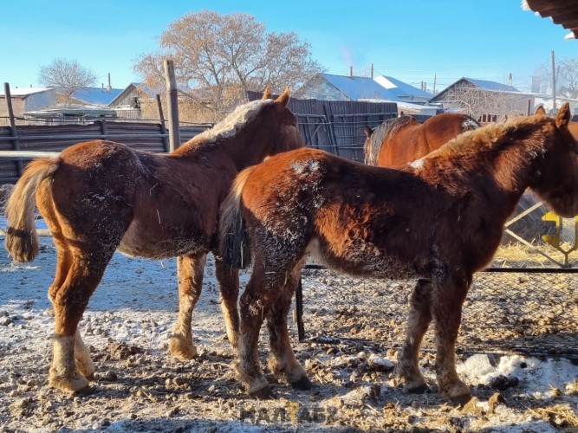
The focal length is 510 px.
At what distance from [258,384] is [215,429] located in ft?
1.86

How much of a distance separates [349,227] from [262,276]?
696 mm

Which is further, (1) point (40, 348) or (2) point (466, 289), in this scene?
(1) point (40, 348)

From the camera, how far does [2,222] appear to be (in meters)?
9.07

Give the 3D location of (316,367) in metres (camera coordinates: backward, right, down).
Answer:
(-4.13, 0.22, 1.22)

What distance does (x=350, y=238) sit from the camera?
3367 mm

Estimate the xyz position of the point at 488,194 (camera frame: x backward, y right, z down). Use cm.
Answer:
(-354, 138, -15)

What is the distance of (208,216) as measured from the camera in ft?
13.5

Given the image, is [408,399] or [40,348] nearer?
[408,399]

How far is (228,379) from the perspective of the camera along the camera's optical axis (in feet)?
13.0

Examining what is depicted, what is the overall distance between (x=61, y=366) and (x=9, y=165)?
409 inches

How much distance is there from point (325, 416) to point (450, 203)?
1.65 m

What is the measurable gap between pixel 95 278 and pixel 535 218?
7697 mm

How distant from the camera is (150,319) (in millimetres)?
5156

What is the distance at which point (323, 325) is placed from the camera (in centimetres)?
511

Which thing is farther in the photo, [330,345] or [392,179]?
[330,345]

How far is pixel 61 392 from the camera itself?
361 cm

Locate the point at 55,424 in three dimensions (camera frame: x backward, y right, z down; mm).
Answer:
(-3215, -1467, 1311)

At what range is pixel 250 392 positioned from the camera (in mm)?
3631

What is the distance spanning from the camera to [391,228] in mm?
3385

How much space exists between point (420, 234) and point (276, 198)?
99cm
